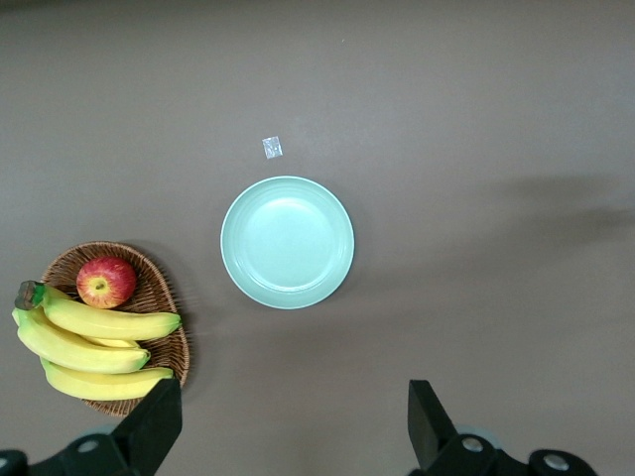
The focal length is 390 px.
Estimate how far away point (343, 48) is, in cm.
55.5
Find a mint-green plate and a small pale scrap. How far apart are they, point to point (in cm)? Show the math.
Mint-green plate: at (288, 242), depth ≈ 58.5 cm
Small pale scrap: at (272, 146), depth ≈ 57.4 cm
Gap across the image ≈ 14.6 cm
Depth gap = 58.5 − 57.4 = 1.1 cm
Total distance = √(gap across the image² + depth gap²) = √(14.6² + 1.1²) = 14.6 cm
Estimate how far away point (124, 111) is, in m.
0.572
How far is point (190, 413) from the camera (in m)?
0.626
